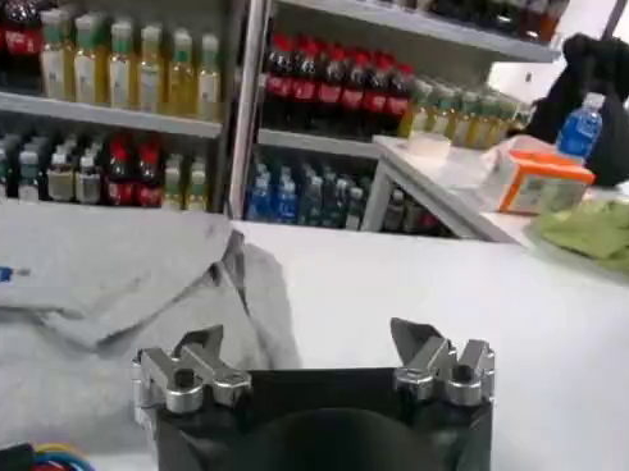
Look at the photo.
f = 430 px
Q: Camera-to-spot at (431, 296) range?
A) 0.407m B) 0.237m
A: A
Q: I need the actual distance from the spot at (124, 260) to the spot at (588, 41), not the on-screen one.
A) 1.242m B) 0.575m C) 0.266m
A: A
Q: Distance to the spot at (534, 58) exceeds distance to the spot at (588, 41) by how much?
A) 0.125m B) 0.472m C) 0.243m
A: C
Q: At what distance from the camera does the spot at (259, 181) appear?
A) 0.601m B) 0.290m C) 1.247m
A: C
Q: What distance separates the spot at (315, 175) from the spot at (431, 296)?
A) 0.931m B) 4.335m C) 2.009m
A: A
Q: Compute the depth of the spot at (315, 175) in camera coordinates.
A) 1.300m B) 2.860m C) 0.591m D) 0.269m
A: A
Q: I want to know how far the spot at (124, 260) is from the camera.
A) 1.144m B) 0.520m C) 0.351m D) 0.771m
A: C
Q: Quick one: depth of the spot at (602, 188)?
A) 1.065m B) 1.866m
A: A
